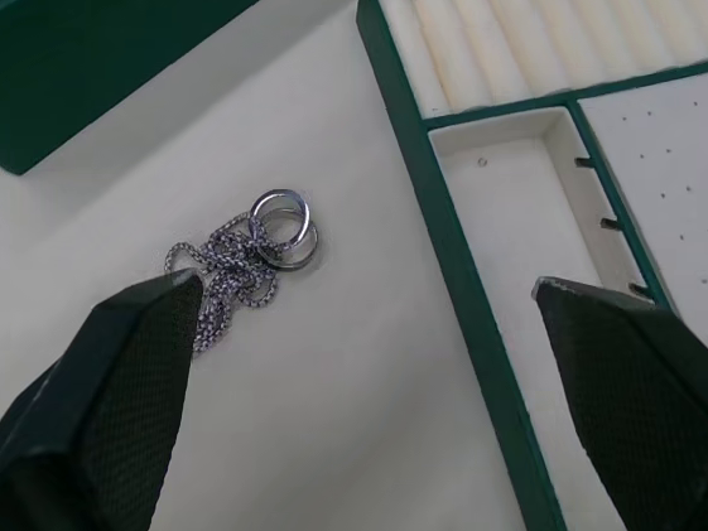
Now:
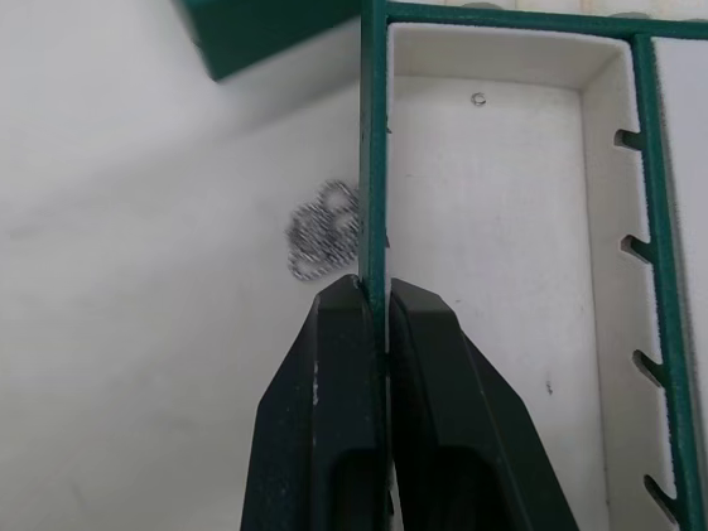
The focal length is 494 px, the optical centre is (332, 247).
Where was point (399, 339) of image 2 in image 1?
on the gripper
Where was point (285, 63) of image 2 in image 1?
[87, 127]
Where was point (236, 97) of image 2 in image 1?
[37, 179]
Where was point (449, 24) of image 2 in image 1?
moved
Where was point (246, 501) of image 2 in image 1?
on the gripper
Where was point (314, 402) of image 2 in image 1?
on the gripper
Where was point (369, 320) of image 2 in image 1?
on the gripper
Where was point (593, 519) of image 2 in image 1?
out of view
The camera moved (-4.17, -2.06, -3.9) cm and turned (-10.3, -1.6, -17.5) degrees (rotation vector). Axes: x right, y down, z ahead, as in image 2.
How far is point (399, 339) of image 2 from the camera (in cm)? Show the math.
Same point in image 1: it moves with the camera, so can't triangulate
Depth by eye ~ 7.8 cm
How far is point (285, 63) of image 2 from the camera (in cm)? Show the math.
Same point in image 1: (87, 127)
Lens distortion: small
Corrected for the turn = (87, 127) rotated by (10.3, 1.6, 17.5) degrees = (150, -42)
Disparity in x = 150 - 285 = -135 px
Pixels from centre = 150 - 332 = -182 px
Depth = (focal length * move right - pixels from centre * move ahead) / disparity = (494 * (-4.17) - (-182) * (-3.9)) / (-135) = (-2059.98 - 709.8) / (-135) = -2769.78 / (-135) = 20.5 cm
